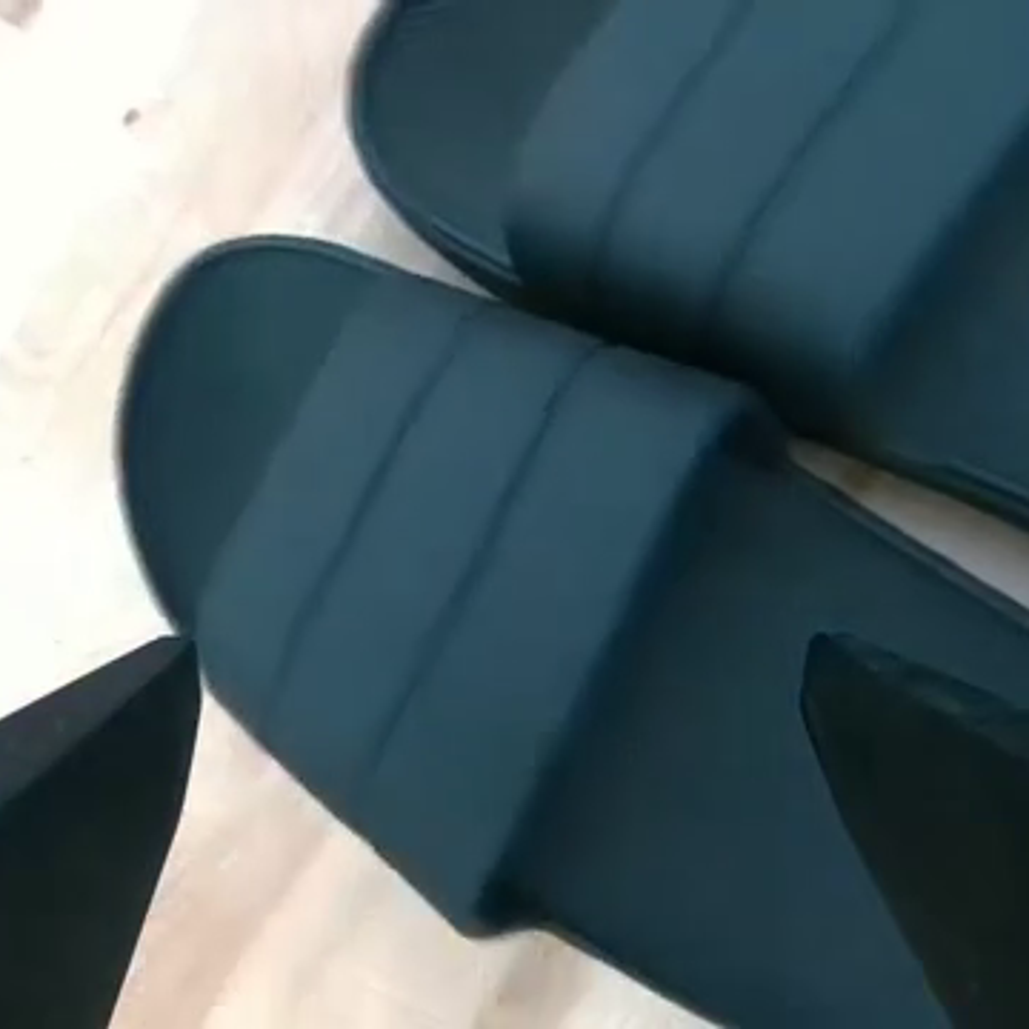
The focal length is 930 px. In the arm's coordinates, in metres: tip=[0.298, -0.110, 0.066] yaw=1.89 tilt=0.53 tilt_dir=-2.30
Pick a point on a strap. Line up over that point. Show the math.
Strap: pixel (435, 573)
Going straight down, the gripper lands at: (541, 674)
Offset right in the picture ≈ -0.016 m
Offset up in the picture ≈ 0.015 m
Picture right, in the arm's axes = (cos(yaw), sin(yaw)) = (cos(1.89), sin(1.89)) = (-0.314, 0.949)
Picture up, in the arm's axes = (-sin(yaw), cos(yaw)) = (-0.949, -0.314)
Move = offset right × picture right + offset up × picture up = -0.016 × (-0.314, 0.949) + 0.015 × (-0.949, -0.314) = (-0.009, -0.020) m
Goal = tip + move = (0.298, -0.110) + (-0.009, -0.020) = (0.289, -0.130) m
Length of the move = √((-0.009)² + (-0.020)²) = 0.022 m
Already lined up (within 0.02 m)? 0.022 ≥ 0.02, so no
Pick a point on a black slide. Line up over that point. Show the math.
Black slide: pixel (950, 212)
Going straight down, the gripper lands at: (541, 674)
Offset right in the picture ≈ 0.054 m
Offset up in the picture ≈ 0.059 m
Picture right, in the arm's axes = (cos(yaw), sin(yaw)) = (cos(1.89), sin(1.89)) = (-0.314, 0.949)
Picture up, in the arm's axes = (-sin(yaw), cos(yaw)) = (-0.949, -0.314)
Move = offset right × picture right + offset up × picture up = 0.054 × (-0.314, 0.949) + 0.059 × (-0.949, -0.314) = (-0.073, 0.033) m
Goal = tip + move = (0.298, -0.110) + (-0.073, 0.033) = (0.225, -0.077) m
Length of the move = √((-0.073)² + 0.033²) = 0.080 m
Already lined up (within 0.02 m)? 0.080 ≥ 0.02, so no
